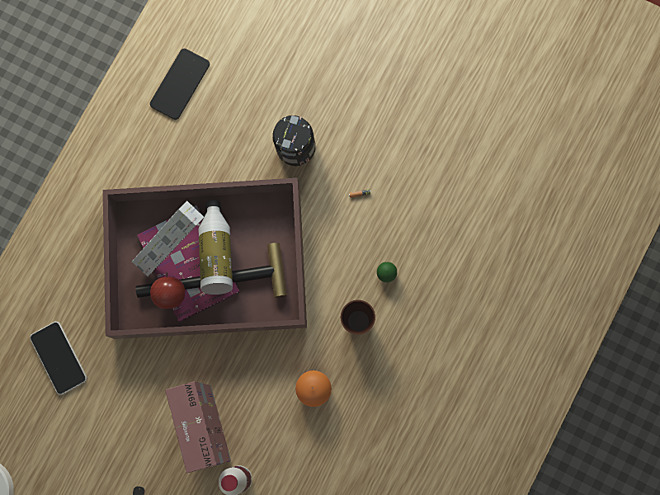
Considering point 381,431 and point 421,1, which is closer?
point 381,431

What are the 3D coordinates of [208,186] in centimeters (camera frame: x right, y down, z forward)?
(-24.8, -12.4, 216.8)

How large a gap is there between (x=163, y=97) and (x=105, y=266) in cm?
39.3

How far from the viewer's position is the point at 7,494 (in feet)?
6.96

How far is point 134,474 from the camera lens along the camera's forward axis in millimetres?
2152

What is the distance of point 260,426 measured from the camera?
2.16 metres

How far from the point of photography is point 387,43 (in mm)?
2282

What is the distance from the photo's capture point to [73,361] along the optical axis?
86.09 inches

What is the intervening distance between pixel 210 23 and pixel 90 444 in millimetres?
927

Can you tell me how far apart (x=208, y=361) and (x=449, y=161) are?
65.3 cm

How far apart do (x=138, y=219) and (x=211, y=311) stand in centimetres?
25.1

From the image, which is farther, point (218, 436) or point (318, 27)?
point (318, 27)

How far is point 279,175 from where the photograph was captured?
224.3cm

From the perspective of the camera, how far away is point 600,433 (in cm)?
300.9

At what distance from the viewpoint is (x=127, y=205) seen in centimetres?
224.2

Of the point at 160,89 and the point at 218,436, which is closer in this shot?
the point at 218,436

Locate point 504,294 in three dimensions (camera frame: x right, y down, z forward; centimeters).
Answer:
(35.8, 9.7, 218.3)
